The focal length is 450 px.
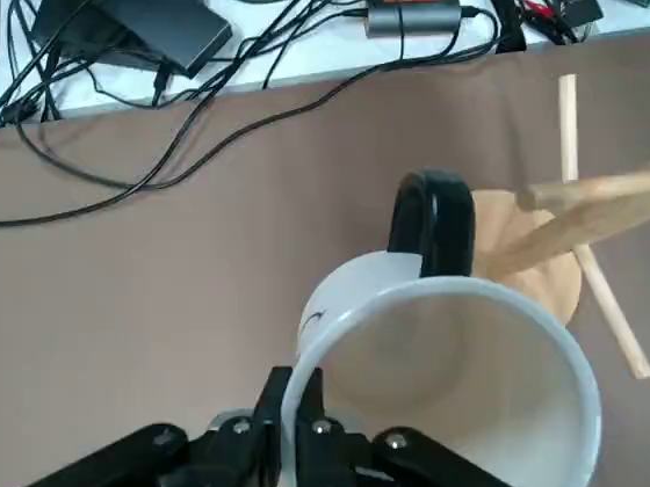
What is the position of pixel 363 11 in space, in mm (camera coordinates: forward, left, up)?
(462, -40, 239)

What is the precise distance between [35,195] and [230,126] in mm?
194

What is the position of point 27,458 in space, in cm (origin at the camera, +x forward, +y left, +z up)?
(36.4, 24.5, -17.7)

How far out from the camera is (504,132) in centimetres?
44.5

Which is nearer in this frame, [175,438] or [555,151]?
[175,438]

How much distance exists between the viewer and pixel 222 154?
43.2 cm

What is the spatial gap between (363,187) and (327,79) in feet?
0.399

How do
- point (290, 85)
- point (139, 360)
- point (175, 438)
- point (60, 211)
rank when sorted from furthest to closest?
point (290, 85), point (60, 211), point (139, 360), point (175, 438)

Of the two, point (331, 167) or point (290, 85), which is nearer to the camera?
point (331, 167)

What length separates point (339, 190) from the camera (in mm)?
426

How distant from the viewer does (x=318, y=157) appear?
434 millimetres

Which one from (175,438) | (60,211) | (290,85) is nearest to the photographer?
(175,438)

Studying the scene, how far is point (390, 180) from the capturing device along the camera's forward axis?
0.430m

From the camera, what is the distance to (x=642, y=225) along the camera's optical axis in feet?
1.390

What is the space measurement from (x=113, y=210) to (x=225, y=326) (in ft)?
0.503

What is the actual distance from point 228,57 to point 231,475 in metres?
0.451

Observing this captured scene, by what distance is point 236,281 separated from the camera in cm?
40.3

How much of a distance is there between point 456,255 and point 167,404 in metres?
0.327

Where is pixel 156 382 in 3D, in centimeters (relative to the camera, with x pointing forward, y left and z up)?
(38.1, 14.4, -11.8)

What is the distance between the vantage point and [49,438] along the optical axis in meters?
0.368

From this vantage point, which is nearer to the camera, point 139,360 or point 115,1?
point 139,360

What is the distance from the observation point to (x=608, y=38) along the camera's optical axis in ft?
1.558

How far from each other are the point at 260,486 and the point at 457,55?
0.461m
